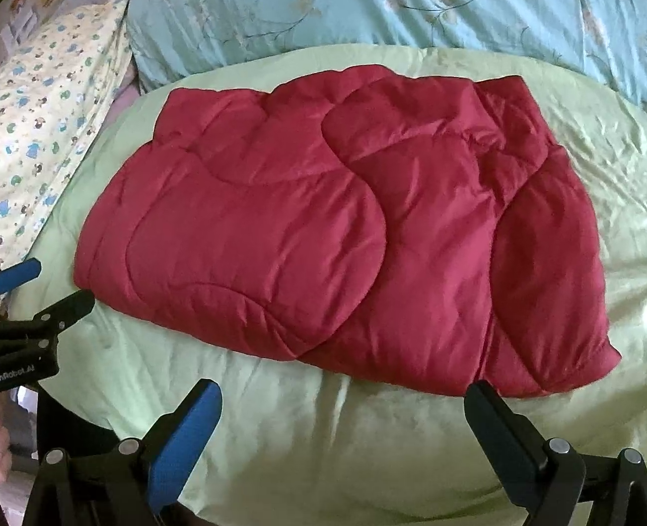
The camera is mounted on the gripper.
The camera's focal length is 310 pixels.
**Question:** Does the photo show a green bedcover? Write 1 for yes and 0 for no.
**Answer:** 1

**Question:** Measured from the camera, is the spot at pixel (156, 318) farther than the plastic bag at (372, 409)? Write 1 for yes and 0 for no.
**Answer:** no plastic bag visible

